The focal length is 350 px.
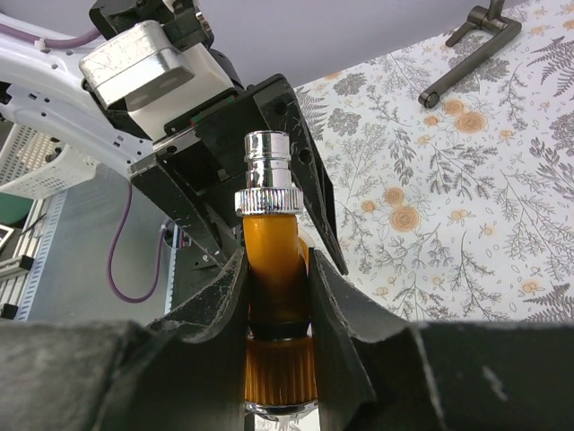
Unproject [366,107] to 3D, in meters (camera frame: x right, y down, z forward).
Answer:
(0.141, -0.190, 0.609)

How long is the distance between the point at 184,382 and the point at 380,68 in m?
0.69

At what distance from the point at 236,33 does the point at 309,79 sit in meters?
0.18

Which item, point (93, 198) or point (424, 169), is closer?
point (424, 169)

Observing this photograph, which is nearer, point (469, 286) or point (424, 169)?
point (469, 286)

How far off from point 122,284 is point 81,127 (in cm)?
30.4

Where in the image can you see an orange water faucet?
(273, 269)

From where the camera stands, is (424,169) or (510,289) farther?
(424,169)

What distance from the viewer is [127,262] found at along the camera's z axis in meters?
0.65

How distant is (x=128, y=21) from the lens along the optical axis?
0.17m

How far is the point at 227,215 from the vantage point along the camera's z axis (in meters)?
0.26

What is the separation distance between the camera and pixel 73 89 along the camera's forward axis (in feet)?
1.03

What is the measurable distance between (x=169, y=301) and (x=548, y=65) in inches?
26.74

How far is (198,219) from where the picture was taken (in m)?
0.22

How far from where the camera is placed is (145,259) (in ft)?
2.09

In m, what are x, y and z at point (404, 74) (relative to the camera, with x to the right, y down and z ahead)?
(0.207, -0.248, 0.611)

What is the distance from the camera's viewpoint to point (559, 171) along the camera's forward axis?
1.424 feet

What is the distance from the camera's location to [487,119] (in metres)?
0.51
